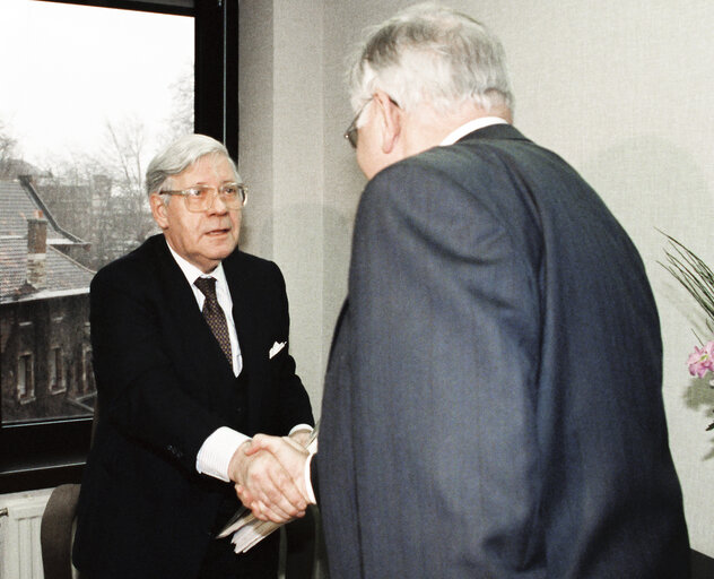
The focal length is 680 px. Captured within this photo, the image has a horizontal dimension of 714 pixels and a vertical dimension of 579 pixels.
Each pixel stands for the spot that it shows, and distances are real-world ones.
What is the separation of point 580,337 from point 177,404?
110 cm

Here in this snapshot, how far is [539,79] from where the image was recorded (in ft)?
5.71

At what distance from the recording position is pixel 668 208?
141 cm

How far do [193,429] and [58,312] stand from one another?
1.36m

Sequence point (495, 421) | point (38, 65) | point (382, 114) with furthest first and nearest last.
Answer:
point (38, 65) → point (382, 114) → point (495, 421)

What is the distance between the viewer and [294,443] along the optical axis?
5.27 feet

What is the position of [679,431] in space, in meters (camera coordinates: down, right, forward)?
(0.30, 0.68, 1.43)

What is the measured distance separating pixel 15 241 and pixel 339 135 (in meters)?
1.32

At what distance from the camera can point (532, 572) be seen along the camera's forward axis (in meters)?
0.75

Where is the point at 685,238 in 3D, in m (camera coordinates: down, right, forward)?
(-0.10, 0.66, 1.38)

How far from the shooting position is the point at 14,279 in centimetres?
261

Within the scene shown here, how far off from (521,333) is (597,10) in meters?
1.11

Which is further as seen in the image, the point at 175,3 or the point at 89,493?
the point at 175,3

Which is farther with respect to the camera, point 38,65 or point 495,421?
point 38,65

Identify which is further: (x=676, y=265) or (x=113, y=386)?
(x=113, y=386)

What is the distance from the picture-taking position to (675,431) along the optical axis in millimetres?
1440

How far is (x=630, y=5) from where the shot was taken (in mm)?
1458

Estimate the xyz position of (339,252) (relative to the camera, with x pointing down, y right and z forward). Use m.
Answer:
(-0.15, -0.07, 2.80)

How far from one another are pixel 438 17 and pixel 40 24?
2198mm

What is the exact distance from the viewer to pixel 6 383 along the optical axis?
102 inches

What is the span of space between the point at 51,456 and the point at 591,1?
2365 mm

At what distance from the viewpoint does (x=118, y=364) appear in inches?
67.7

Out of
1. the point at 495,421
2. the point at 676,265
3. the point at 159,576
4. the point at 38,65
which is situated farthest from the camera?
the point at 38,65
